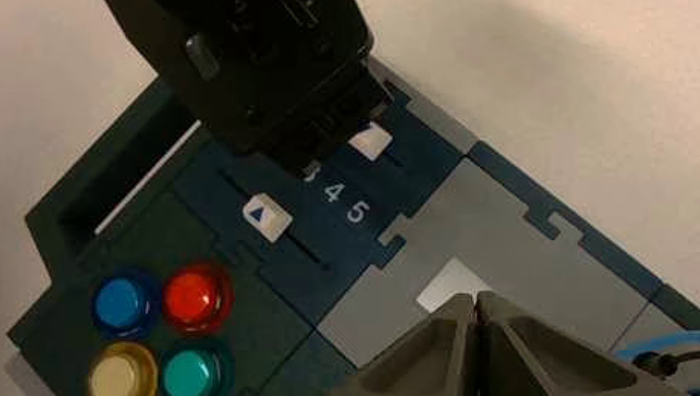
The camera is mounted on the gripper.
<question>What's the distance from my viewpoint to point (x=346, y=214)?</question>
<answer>290 millimetres</answer>
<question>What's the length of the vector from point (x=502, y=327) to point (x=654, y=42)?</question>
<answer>316 millimetres</answer>
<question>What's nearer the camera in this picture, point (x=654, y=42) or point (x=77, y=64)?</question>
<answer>point (x=654, y=42)</answer>
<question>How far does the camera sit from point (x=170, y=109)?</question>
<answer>331 millimetres</answer>
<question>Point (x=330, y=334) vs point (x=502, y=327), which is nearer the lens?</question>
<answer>point (x=502, y=327)</answer>
